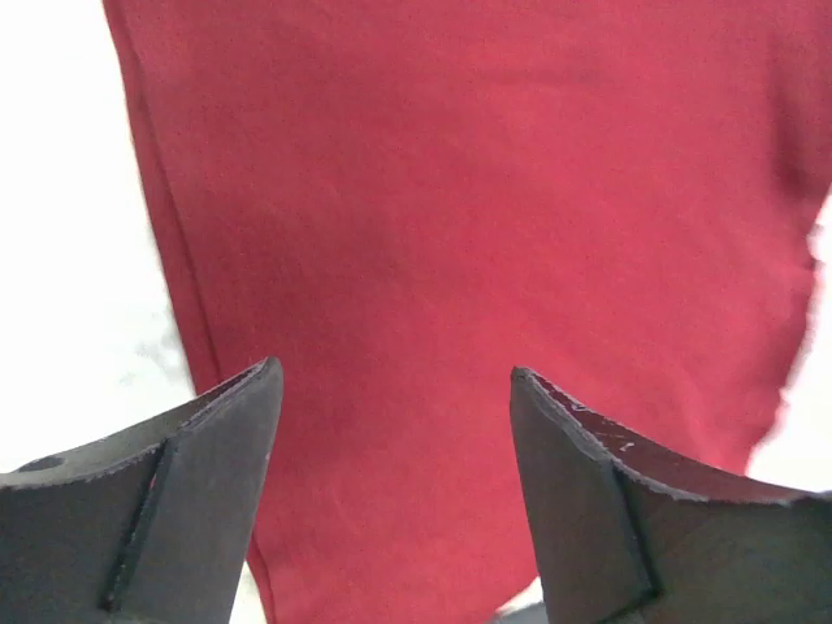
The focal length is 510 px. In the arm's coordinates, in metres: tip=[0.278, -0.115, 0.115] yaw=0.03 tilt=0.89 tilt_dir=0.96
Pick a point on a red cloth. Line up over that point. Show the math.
Red cloth: pixel (411, 198)
Spot straight below the gripper: (275, 318)
Gap right in the picture ≈ 0.069 m
Gap up in the picture ≈ 0.053 m
Picture right, in the arm's axes = (cos(yaw), sin(yaw)) = (cos(0.03), sin(0.03)) = (1.000, 0.030)
Picture up, in the arm's axes = (-sin(yaw), cos(yaw)) = (-0.030, 1.000)
Move = gap right * picture right + gap up * picture up = 0.069 * (1.000, 0.030) + 0.053 * (-0.030, 1.000) = (0.067, 0.055) m
Goal = tip + move = (0.278, -0.115) + (0.067, 0.055) = (0.345, -0.060) m
Distance to move = sqrt(0.067^2 + 0.055^2) = 0.087 m
Lined up before moving (within 0.02 m)? 0.087 >= 0.02, so no
